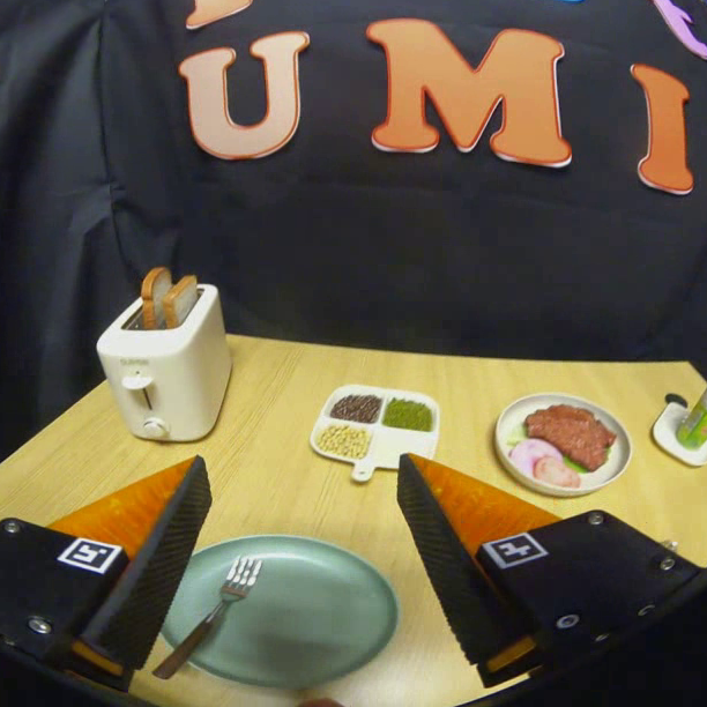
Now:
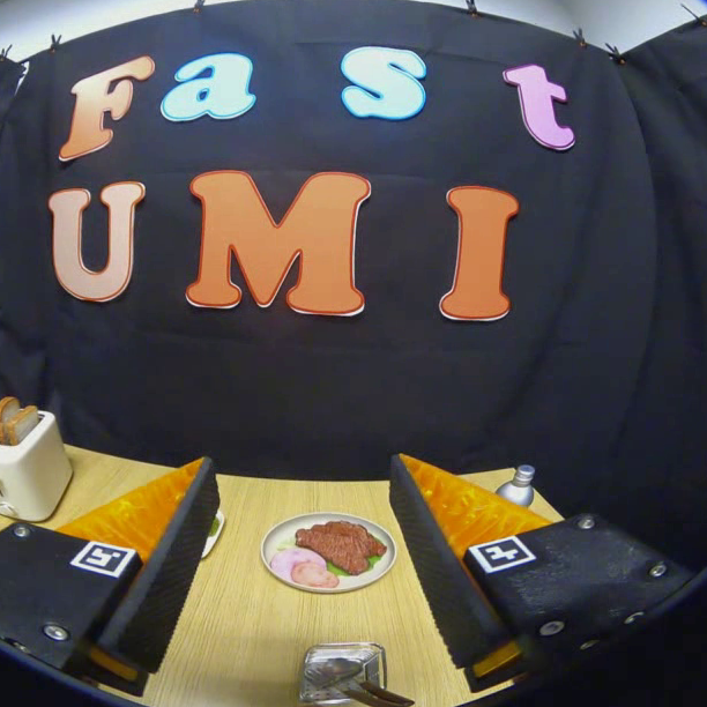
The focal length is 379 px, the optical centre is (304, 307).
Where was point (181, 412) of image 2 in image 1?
[361, 284]
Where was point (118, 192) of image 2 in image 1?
[274, 43]
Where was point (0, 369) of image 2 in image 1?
[126, 255]
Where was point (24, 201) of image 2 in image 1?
[143, 78]
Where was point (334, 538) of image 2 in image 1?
[568, 424]
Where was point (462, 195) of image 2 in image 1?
[643, 72]
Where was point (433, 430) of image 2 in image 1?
[615, 312]
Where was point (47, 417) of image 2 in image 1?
[209, 290]
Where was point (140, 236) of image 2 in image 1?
[306, 83]
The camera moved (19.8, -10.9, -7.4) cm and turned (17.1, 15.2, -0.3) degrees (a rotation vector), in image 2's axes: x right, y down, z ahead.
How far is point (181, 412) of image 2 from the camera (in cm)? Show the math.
In image 1: (361, 284)
Lens distortion: too large to triangulate
Depth by eye ≈ 81.8 cm
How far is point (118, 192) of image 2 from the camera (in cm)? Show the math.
In image 1: (274, 43)
Lens distortion: too large to triangulate
Depth by eye ≈ 76.9 cm
